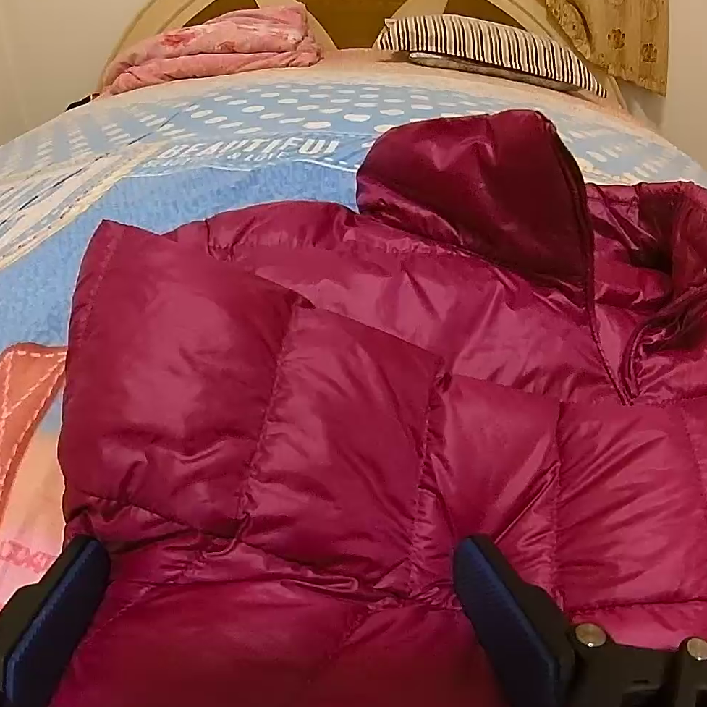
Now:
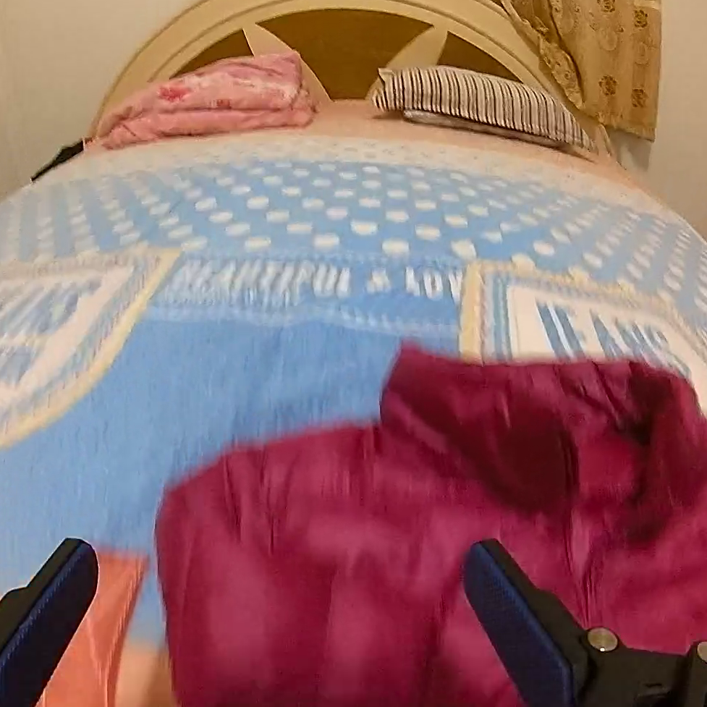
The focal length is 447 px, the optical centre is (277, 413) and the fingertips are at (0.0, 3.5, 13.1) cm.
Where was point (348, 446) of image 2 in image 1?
[314, 216]
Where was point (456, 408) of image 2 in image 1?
[434, 159]
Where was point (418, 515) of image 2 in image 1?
[396, 263]
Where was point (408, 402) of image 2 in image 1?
[386, 182]
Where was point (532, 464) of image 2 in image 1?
[532, 209]
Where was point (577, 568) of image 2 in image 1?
[610, 355]
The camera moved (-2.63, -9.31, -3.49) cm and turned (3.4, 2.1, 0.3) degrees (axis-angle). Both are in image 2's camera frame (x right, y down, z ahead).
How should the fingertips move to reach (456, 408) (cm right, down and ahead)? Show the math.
Match in image 1: (434, 159)
Lens distortion: too large to triangulate
Depth ≈ 20.1 cm
Right of the camera ≈ 8.5 cm
Down from the camera ≈ -0.3 cm
From the fingertips = (right, down, depth) - fingertips = (8.5, -0.3, 20.1) - (0.0, 3.5, 13.1) = (8.5, -3.8, 7.0) cm
Is that point where the fingertips would close? no
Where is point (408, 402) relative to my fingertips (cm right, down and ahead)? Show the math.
Match in image 1: (386, 182)
Lens distortion: too large to triangulate
Depth ≈ 22.6 cm
Right of the camera ≈ 6.8 cm
Down from the camera ≈ -0.6 cm
From the fingertips = (right, down, depth) - fingertips = (6.8, -0.6, 22.6) - (0.0, 3.5, 13.1) = (6.8, -4.1, 9.5) cm
Is that point where the fingertips would close? no
